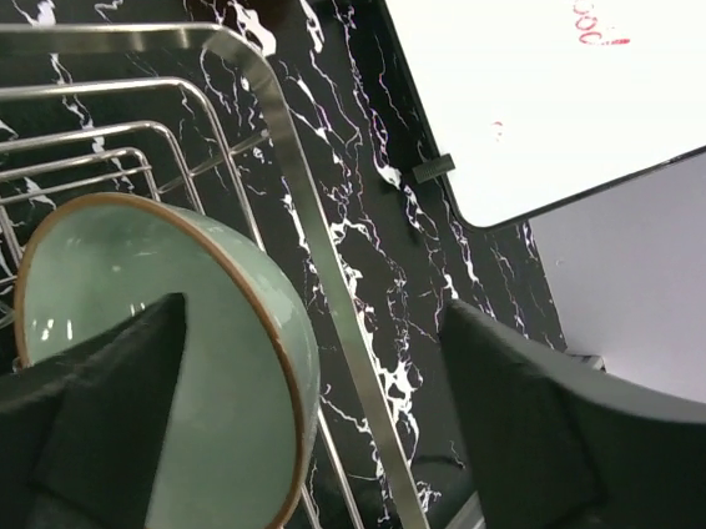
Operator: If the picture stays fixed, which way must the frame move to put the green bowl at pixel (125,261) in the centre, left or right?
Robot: Left
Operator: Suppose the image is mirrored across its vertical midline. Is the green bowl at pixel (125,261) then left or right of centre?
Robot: Right
